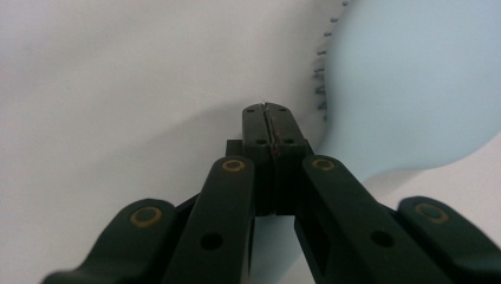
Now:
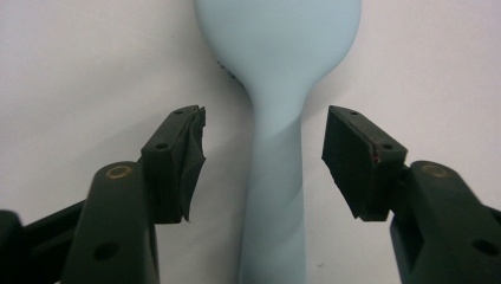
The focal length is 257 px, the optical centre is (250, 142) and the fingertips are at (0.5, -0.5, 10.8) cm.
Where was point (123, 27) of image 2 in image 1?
[210, 92]
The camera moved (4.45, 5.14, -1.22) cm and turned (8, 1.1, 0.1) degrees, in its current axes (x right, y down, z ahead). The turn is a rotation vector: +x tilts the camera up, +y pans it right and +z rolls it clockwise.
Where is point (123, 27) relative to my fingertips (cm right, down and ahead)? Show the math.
Same point in image 1: (210, 92)
Lens distortion: small
With the camera's turn undone = (210, 92) rotated by (-8, -1.1, -0.1) degrees = (206, 128)
Disparity in y = 128 − 27 = 101 px
Pixels from centre = 128 − 142 = -14 px
Depth = (focal length × move down − pixels from centre × move ahead) / disparity = (257 × 5.14 − (-14) × (-1.22)) / 101 = (1320.98 − 17.08) / 101 = 1303.9 / 101 = 12.9 cm
Right of the camera = (x − centre x) × depth / focal length = (123 − 250) × 12.9 / 257 = -6.4 cm
Down from the camera = (y − centre y) × depth / focal length = (27 − 142) × 12.9 / 257 = -5.8 cm
Offset = (right, down, depth) − fingertips = (-6.4, -5.8, 12.9) − (0.5, -0.5, 10.8) = (-6.9, -5.3, 2.1) cm
Between the fingers? no
